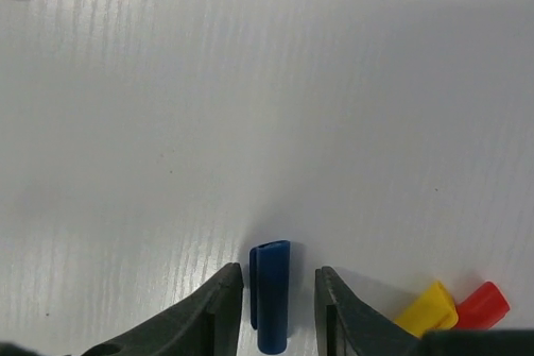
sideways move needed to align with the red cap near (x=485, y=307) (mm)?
68 millimeters right
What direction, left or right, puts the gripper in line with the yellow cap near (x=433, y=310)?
right
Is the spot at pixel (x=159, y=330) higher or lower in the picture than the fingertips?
lower
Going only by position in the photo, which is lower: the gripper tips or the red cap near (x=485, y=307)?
the red cap near (x=485, y=307)
